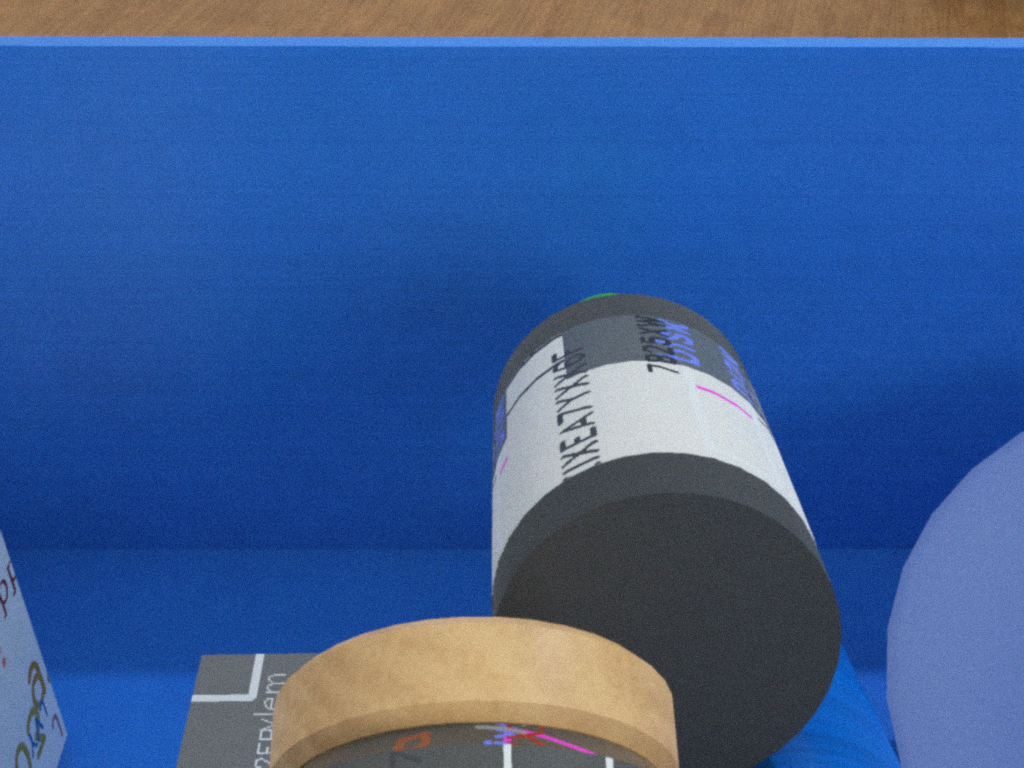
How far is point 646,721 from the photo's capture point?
200 mm

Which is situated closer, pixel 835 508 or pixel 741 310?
pixel 741 310

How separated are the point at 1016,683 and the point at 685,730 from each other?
104mm

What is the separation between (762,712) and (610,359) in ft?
0.250

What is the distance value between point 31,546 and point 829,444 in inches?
9.84

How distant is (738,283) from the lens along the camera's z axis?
1.358 feet

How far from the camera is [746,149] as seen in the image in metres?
0.391

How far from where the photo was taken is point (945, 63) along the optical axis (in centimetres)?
37.7

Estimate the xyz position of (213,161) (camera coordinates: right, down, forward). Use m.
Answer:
(-0.079, -0.059, 0.392)

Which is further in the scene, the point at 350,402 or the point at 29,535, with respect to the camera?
the point at 29,535

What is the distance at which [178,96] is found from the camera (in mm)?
381

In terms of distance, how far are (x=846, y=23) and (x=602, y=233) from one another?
234.5 cm

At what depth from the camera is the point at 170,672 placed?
1.393 feet

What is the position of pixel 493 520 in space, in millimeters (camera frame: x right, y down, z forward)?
(-4, 26, 287)

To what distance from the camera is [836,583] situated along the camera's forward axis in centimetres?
45.7

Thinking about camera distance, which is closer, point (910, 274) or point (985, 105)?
point (985, 105)

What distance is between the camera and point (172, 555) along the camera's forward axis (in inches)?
18.35
